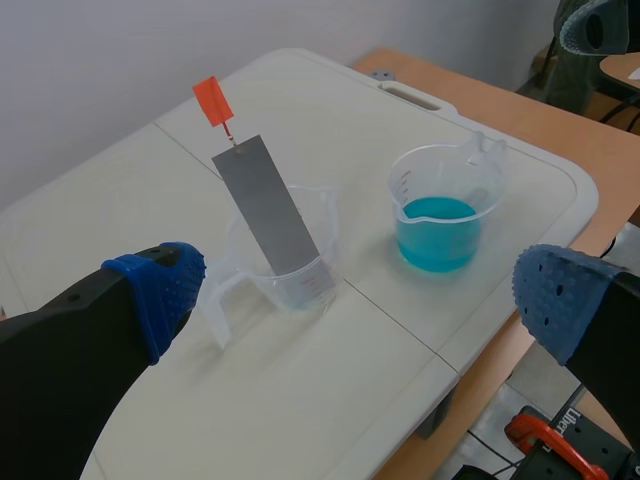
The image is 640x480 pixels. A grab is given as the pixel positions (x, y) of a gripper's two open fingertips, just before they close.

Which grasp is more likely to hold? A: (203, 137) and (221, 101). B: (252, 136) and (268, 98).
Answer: A

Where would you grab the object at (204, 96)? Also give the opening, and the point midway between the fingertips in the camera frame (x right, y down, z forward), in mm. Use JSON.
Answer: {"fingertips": [[187, 121], [250, 115]], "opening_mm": 51, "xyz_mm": [-80, -100, 300]}

